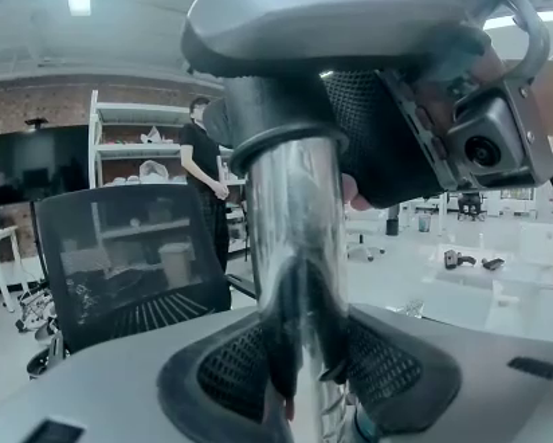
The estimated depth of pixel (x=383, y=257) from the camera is 255.0 cm.
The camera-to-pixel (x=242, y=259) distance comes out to 296.1 cm.
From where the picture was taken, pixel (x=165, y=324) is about 56.7 cm away.
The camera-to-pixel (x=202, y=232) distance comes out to 69.8 cm.
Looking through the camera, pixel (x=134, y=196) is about 59.9 cm away.
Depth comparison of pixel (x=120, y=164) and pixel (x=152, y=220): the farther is pixel (x=120, y=164).
